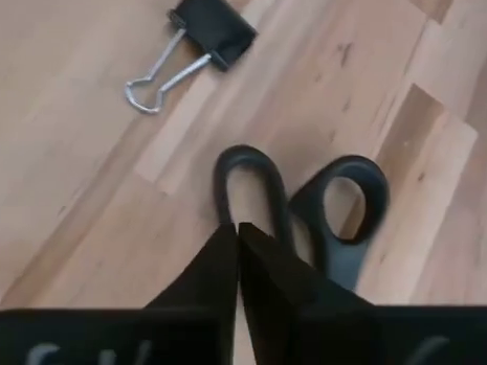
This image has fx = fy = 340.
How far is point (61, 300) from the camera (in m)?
0.11
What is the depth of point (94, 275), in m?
0.12
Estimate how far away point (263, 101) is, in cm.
14.1
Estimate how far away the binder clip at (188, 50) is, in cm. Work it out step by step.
Actual size ≈ 5.6 cm
Opposite edges: (134, 107), (231, 7)
Size in the image = sqrt((231 - 134)^2 + (107 - 7)^2) = 139 px
Distance from the camera = focal length * actual size / size in the image = 340 * 5.6 / 139 = 13.7 cm
